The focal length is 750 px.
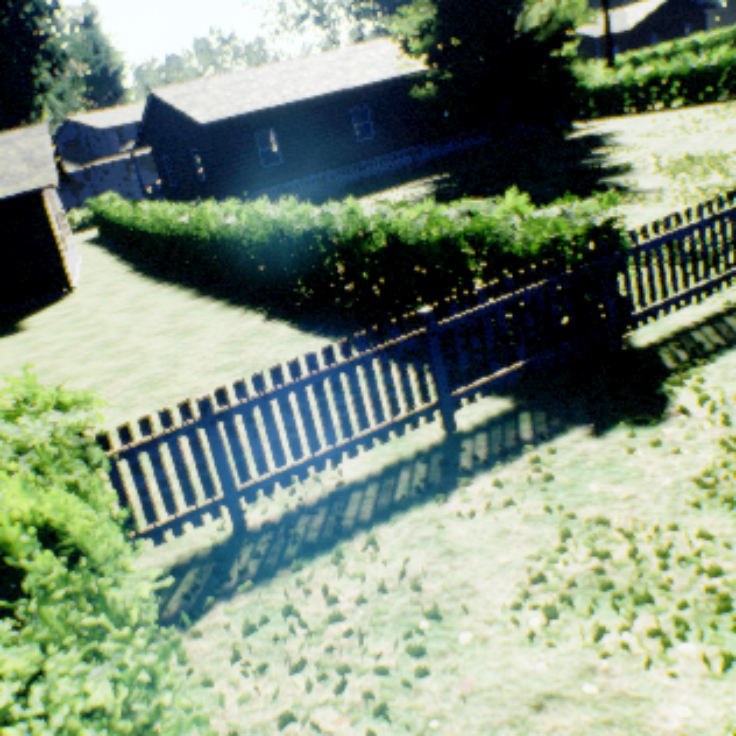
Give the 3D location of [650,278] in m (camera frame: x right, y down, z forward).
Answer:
(3.42, -1.15, 9.53)

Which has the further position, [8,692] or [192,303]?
[192,303]

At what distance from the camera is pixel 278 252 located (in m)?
15.9

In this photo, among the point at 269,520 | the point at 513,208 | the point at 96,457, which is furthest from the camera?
the point at 513,208

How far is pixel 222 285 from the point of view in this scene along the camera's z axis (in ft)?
63.0

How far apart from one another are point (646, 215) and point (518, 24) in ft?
73.5

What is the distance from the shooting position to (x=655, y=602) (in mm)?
5311

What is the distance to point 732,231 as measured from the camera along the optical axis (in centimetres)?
1013

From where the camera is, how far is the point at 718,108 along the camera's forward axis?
3135cm

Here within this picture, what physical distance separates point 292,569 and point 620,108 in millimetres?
37341

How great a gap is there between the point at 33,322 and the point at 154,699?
20.1m

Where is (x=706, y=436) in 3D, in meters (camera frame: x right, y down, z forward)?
(3.00, 0.57, 7.17)

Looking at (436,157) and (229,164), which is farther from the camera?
(436,157)

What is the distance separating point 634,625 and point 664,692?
1.87ft

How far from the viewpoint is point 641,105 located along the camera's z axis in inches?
1451

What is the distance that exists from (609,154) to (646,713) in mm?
23630

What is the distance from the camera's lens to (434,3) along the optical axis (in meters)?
31.4

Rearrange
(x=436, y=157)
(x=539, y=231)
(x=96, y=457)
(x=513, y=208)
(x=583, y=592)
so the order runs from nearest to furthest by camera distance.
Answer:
1. (x=96, y=457)
2. (x=583, y=592)
3. (x=539, y=231)
4. (x=513, y=208)
5. (x=436, y=157)

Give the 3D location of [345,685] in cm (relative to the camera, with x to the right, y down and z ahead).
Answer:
(-18, 205, 508)

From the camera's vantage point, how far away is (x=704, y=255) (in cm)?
994

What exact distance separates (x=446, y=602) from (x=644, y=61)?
69.7 metres

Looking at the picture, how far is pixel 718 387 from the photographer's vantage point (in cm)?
798
